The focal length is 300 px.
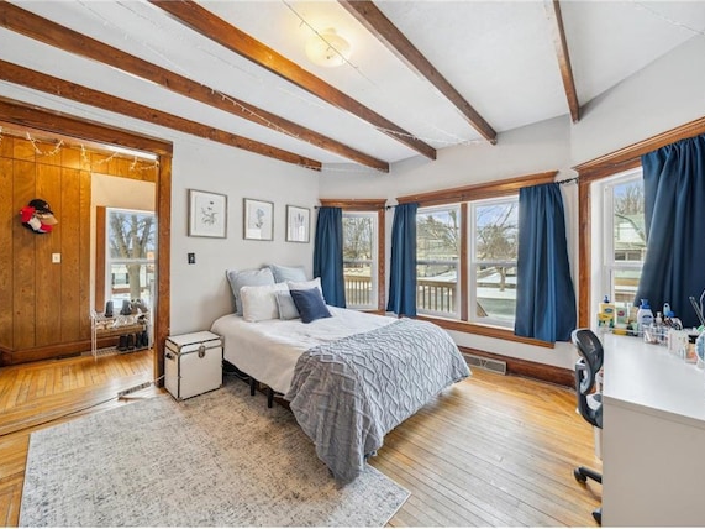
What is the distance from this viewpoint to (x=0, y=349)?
3.04 meters

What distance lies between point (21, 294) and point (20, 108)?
2.24 meters

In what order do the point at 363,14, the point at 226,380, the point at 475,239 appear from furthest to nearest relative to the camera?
the point at 475,239
the point at 226,380
the point at 363,14

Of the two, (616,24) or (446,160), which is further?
(446,160)

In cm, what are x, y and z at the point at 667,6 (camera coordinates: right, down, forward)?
(175, -143, 175)

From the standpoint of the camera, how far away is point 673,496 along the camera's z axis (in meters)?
1.05

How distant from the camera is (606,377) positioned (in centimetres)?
137

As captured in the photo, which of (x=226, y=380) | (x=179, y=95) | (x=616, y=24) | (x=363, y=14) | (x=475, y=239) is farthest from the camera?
(x=475, y=239)

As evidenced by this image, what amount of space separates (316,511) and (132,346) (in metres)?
3.66

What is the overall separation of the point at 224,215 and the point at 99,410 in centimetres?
210

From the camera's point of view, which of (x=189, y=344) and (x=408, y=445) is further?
(x=189, y=344)

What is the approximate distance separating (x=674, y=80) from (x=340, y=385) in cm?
294

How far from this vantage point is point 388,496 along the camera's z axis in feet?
5.36

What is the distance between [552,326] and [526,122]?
2.11 meters

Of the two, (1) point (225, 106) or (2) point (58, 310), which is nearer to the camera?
(1) point (225, 106)

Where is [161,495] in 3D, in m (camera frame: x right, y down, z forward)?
(-1.04, 1.25, 1.55)

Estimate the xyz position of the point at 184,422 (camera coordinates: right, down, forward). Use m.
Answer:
(-1.32, 1.23, 2.26)

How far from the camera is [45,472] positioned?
166 cm

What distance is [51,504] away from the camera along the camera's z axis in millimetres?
1453

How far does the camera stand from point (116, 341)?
3866 millimetres

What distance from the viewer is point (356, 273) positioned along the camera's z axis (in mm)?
4539

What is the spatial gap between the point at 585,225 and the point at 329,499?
308 cm

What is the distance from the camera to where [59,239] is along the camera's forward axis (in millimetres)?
3426
